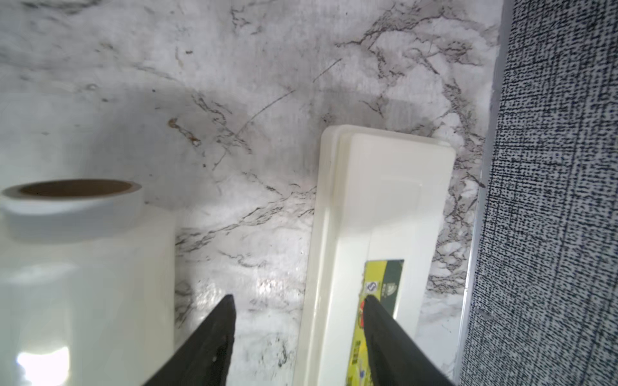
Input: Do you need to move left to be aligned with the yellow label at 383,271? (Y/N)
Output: N
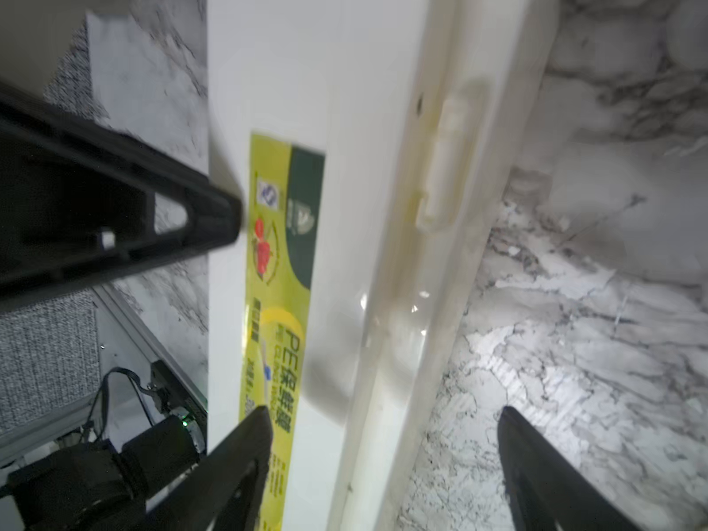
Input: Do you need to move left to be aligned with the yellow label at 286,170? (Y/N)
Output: Y
